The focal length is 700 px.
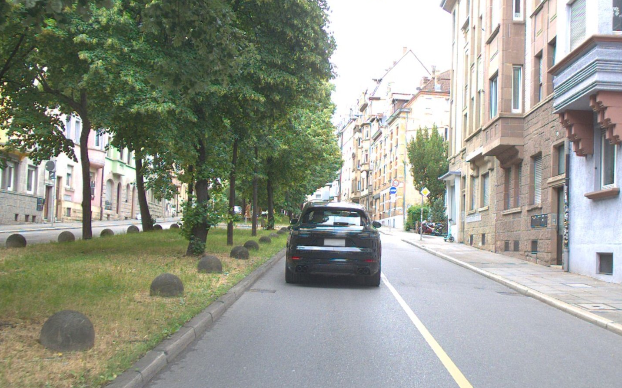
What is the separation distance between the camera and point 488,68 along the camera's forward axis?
2752 cm

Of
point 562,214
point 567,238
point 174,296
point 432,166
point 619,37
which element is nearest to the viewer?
point 174,296

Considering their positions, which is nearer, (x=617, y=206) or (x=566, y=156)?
(x=617, y=206)

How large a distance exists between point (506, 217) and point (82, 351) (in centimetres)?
2273

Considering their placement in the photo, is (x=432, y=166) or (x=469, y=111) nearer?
(x=469, y=111)

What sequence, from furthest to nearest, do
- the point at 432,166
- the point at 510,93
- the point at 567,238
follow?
the point at 432,166 > the point at 510,93 > the point at 567,238

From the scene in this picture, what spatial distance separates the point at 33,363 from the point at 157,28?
535 cm

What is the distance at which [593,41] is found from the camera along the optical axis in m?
15.7

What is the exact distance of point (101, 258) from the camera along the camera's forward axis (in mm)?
15737

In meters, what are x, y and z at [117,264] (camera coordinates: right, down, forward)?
(-3.84, 1.35, 14.20)

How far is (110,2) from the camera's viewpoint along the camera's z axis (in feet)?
23.0

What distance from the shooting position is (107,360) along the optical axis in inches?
245

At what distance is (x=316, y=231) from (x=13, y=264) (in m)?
5.77

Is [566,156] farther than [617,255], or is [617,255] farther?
[566,156]

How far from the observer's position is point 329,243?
43.8 feet

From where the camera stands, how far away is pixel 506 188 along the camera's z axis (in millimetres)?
27427

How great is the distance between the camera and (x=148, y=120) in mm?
15400

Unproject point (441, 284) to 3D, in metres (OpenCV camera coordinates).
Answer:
(2.97, 1.97, 15.86)

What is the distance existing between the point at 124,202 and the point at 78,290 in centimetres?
5361

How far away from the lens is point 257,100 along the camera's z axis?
54.3 ft

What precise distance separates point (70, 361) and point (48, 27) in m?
2.99

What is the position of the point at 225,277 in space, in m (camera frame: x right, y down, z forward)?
(-1.68, 1.56, 13.92)

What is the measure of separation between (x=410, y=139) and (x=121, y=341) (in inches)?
2642
